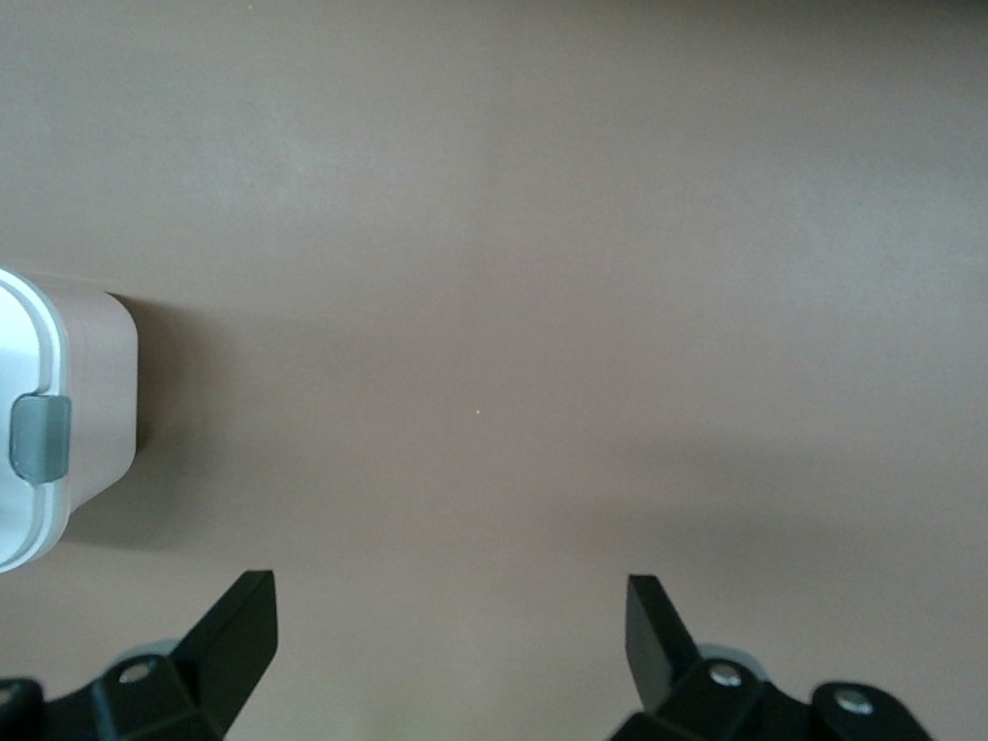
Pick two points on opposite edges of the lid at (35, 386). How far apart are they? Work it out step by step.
Physical span ≈ 20.5 cm
Edge pixels: (35, 287), (35, 556)
Span in the image = 556 − 287 = 269 px
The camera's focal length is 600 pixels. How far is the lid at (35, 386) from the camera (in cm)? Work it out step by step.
Depth = focal length × physical span / span in the image = 600 × 20.5 / 269 = 45.7 cm
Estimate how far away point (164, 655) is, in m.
0.12
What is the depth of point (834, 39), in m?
0.52
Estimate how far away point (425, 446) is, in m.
0.59
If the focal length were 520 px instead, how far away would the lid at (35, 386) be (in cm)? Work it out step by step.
Depth = focal length × physical span / span in the image = 520 × 20.5 / 269 = 39.6 cm
